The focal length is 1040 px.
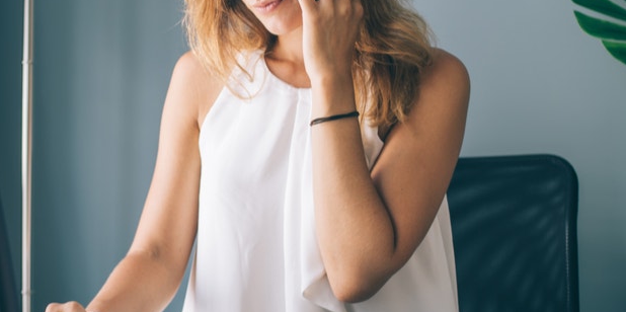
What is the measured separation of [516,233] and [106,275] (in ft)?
3.03

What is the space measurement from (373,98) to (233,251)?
0.88 ft

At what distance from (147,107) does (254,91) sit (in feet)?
2.82

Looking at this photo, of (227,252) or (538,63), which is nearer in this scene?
(227,252)

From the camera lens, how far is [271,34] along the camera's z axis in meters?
1.49

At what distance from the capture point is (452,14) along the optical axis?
211 centimetres

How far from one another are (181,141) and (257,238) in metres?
0.21

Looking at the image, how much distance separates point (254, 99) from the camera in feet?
4.57

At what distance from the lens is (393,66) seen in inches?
53.5

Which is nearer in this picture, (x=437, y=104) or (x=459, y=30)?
(x=437, y=104)

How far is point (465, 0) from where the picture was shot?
2.11m

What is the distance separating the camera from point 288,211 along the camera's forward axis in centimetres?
131

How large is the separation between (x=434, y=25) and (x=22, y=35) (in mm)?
893

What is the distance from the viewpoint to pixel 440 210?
1.41 metres

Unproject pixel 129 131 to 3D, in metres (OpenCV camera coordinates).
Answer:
(-0.40, -0.05, 2.22)

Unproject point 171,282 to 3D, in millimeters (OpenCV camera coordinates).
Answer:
(-188, 168, 1372)

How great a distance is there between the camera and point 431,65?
1.37 m

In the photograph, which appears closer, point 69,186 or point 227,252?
point 227,252

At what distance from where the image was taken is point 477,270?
5.87 ft

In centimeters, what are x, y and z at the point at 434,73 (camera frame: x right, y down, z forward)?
(16, -11, 136)

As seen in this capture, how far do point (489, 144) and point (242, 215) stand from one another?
0.92 m
